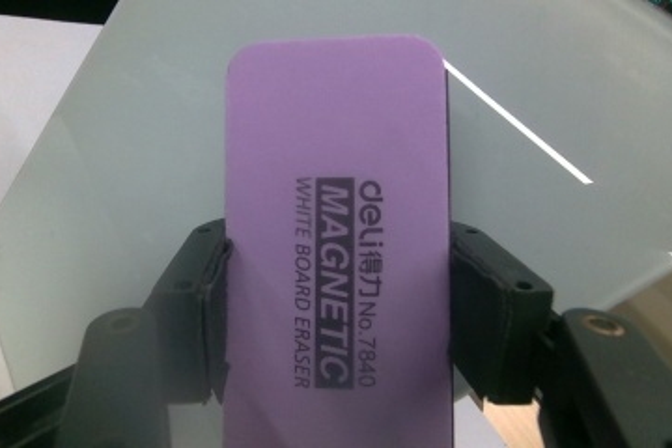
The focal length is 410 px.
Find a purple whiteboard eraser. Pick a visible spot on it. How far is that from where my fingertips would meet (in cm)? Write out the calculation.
Where the fingertips would meet: pixel (328, 247), depth ≈ 11.2 cm
Purple whiteboard eraser: pixel (338, 383), depth ≈ 8.0 cm
Ahead = object depth − fingertip depth = 8.0 − 11.2 = -3.2 cm
Right of the fingertips ≈ 0.0 cm
Down from the fingertips ≈ 2.5 cm
Distance = √(ahead² + right² + down²) = √((-3.2)² + 0.0² + 2.5²) = 4.1 cm
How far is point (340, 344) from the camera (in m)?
0.080
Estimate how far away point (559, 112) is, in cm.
10.2
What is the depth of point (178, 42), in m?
0.168
